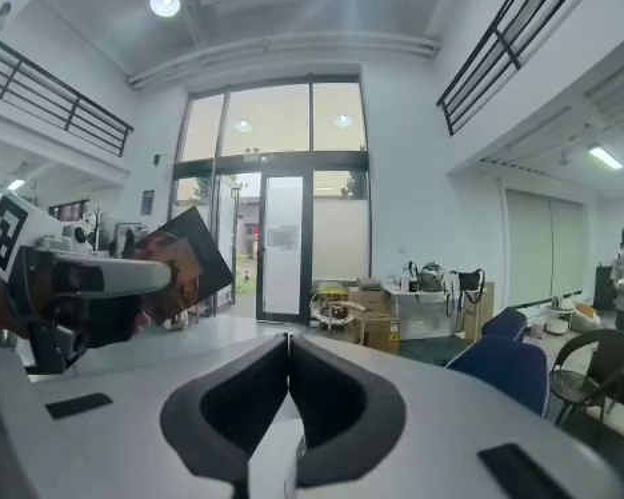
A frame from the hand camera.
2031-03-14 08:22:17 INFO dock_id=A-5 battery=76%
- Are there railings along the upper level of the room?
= Yes, dark metal railings.
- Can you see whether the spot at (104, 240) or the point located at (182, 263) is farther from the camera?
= spot at (104, 240)
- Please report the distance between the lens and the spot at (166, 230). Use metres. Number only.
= 0.15
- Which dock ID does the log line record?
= The log line records dock ID A-5.
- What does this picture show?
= A wide-angle view from a gripper over a pale table, with another device and a dark printed item at the left, and a bright, high-ceilinged room with tall glass doors, chairs and cardboard boxes behind.
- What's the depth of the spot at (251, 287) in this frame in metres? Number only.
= 3.77
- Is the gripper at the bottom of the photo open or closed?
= The gripper is closed, with its fingertips meeting.
